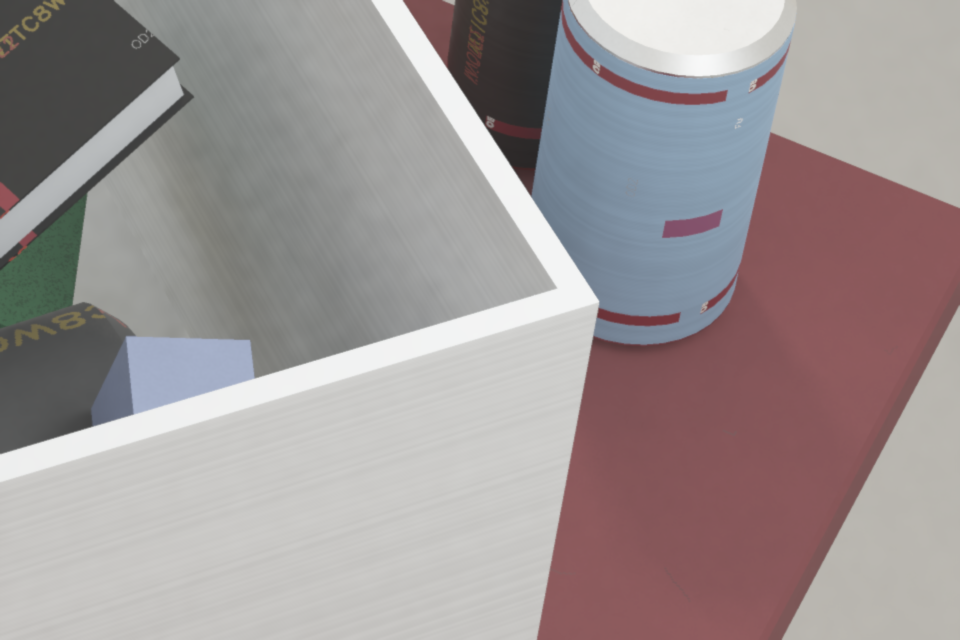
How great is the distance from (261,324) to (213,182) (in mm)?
42

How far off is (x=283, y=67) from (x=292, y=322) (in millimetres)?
82

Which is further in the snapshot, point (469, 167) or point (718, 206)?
point (718, 206)

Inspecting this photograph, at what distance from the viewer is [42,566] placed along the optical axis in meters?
0.750

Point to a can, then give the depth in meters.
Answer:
[659,153], 0.994 meters

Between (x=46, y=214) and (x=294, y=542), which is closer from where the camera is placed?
(x=294, y=542)

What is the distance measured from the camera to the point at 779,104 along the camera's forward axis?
2.028m

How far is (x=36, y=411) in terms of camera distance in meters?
0.845

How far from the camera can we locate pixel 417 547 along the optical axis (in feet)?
2.659

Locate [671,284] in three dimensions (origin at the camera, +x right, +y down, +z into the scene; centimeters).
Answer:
(5.7, -1.1, 103.6)

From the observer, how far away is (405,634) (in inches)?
32.89

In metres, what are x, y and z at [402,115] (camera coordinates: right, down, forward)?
(-0.018, -0.049, 0.831)

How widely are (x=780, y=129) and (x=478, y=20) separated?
3.167 feet

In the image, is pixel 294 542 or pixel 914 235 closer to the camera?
pixel 294 542

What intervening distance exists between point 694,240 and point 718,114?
0.052 m

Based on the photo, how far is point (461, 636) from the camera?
0.848 metres

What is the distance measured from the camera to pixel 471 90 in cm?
108.6

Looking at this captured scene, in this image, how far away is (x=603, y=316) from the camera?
1048mm
